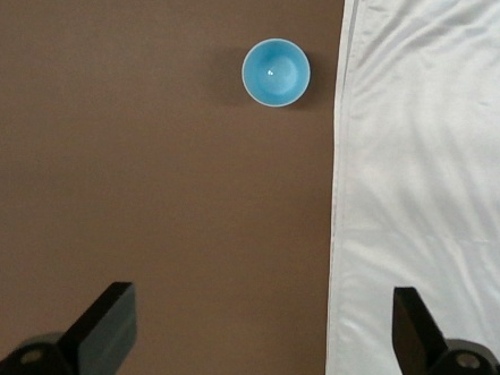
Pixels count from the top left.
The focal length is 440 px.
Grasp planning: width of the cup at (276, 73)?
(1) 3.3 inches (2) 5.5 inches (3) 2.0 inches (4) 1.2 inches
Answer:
(1)
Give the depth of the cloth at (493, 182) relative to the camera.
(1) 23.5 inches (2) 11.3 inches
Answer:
(1)
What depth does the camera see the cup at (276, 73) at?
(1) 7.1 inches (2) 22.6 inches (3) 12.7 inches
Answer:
(2)
